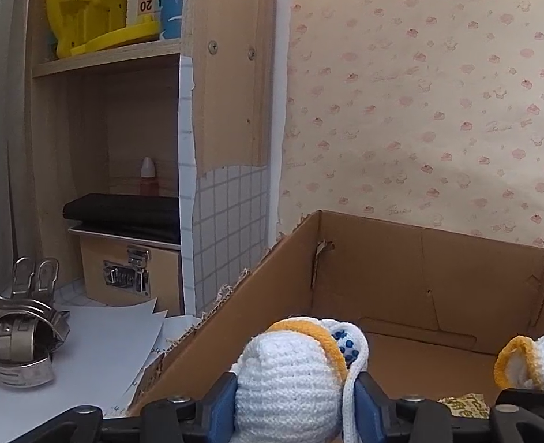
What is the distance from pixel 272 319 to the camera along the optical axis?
281mm

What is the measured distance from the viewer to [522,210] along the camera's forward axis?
1.110ft

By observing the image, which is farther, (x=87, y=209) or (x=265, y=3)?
(x=87, y=209)

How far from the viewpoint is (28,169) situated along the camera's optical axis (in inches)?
15.72

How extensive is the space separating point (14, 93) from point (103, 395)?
0.305 metres

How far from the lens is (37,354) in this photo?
0.994 feet

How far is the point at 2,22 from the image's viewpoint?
0.942 feet

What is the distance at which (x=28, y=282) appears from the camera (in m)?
0.369

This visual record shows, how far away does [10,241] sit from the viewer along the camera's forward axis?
40.4cm

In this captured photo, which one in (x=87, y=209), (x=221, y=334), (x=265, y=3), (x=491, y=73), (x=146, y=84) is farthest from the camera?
(x=146, y=84)

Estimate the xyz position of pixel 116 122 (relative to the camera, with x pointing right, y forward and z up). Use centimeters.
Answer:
(-18.5, 48.0, 12.1)

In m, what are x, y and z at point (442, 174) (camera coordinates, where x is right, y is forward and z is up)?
(0.152, 0.363, 0.045)

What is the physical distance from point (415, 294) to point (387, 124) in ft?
0.515

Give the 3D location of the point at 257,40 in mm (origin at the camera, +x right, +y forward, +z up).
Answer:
(-15, 372, 168)

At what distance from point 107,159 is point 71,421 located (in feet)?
1.499

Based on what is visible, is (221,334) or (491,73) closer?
(221,334)

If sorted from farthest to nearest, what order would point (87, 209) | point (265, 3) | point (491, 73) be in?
point (87, 209) → point (265, 3) → point (491, 73)

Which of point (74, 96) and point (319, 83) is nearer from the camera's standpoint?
point (319, 83)

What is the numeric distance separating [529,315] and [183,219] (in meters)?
0.315

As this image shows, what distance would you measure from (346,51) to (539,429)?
0.364 meters

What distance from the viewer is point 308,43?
0.385 metres

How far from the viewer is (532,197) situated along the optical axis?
0.331m

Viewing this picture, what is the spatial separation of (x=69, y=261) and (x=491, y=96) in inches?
18.04
